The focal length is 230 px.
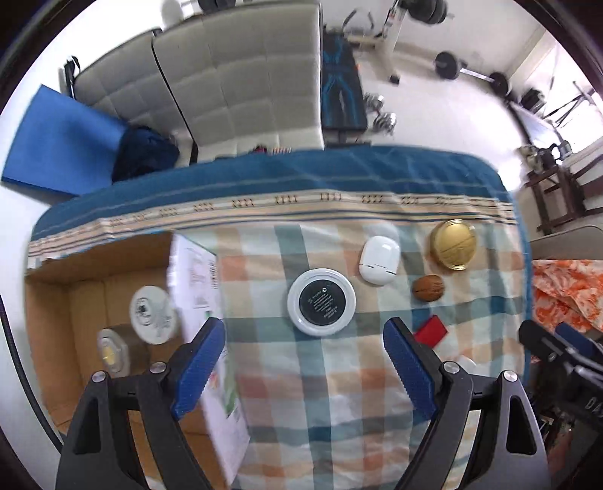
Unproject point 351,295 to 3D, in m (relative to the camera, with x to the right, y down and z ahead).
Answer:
(0.051, 0.046, 0.234)

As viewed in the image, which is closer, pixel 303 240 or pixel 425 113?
pixel 303 240

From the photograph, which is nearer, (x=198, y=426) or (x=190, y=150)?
(x=198, y=426)

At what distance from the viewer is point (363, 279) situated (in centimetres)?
24.6

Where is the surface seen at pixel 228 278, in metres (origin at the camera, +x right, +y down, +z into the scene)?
(-0.086, 0.030, 0.248)

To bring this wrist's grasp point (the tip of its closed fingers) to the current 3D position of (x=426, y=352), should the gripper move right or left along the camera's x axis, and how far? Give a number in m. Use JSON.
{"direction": "right", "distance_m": 0.052}

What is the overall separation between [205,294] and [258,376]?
0.377 ft

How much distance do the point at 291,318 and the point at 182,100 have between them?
0.596 meters

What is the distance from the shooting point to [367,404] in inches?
8.74

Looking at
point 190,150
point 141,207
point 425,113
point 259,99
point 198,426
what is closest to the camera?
point 198,426

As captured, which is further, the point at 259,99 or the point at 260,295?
the point at 259,99

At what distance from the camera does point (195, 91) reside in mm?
421

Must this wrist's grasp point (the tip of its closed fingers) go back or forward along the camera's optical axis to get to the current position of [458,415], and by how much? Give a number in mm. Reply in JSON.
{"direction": "back", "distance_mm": 87}

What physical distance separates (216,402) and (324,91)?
4.181ft

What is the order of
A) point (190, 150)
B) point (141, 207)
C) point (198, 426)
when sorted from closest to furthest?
1. point (198, 426)
2. point (141, 207)
3. point (190, 150)

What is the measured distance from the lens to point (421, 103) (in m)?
1.097

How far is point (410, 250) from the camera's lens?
0.809 feet

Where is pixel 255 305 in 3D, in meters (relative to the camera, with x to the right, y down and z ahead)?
(-0.053, 0.059, 0.244)

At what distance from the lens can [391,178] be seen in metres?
0.255

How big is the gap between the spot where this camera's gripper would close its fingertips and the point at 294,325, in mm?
111

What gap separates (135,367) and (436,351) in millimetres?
382

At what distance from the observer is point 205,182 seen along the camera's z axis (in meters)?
0.270

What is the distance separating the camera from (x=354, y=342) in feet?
0.776

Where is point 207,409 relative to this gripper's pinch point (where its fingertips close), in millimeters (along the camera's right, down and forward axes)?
(-75, 88, 4)

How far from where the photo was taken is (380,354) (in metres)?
0.233

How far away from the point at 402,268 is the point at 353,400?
0.169 meters

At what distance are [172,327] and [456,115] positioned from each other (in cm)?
181.7
